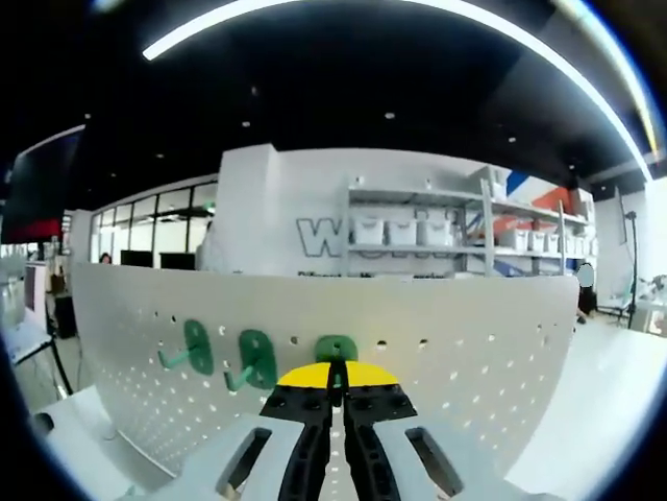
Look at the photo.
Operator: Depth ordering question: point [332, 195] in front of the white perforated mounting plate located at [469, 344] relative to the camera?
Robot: No
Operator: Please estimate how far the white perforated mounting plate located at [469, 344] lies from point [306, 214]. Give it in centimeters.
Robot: 264 cm
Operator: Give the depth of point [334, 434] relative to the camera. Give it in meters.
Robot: 0.12 m
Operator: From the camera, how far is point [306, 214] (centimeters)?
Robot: 264 cm
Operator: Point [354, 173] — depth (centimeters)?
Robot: 259 cm
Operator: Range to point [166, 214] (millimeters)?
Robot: 3237 mm
